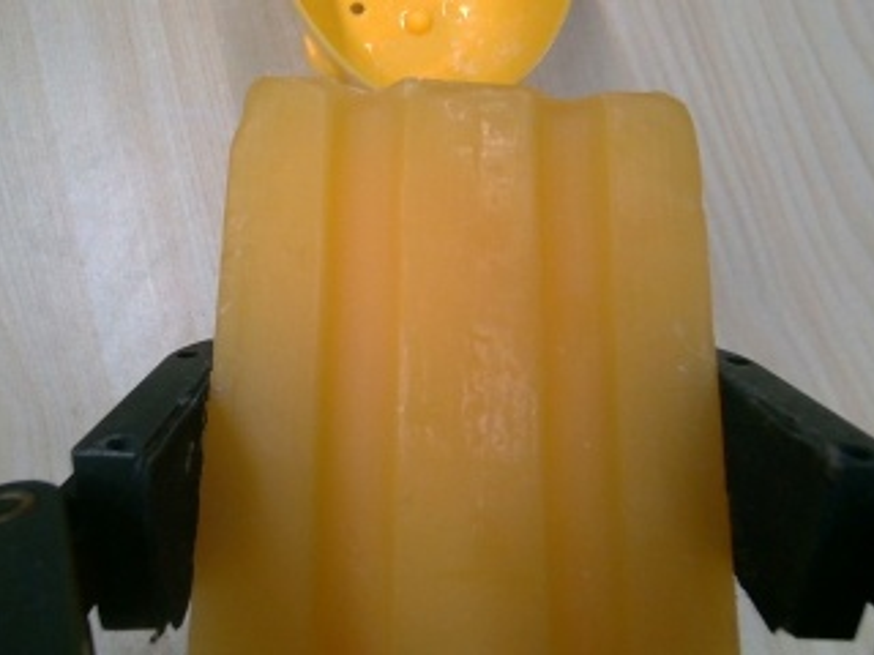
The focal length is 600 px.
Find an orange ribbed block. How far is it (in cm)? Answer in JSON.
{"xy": [462, 503], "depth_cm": 7.4}
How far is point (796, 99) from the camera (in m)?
0.20
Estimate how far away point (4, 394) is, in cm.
17.4
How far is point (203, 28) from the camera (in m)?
0.19
